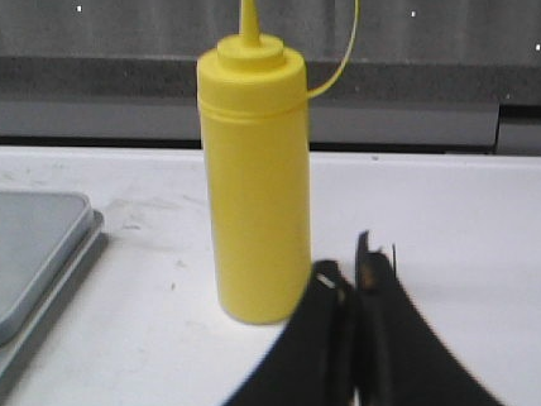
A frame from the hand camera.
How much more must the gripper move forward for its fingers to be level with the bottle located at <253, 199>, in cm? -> about 22.3 cm
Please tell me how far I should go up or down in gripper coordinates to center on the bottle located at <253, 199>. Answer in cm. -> down 8.9 cm
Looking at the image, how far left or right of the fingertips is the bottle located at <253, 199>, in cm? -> left 5.5 cm
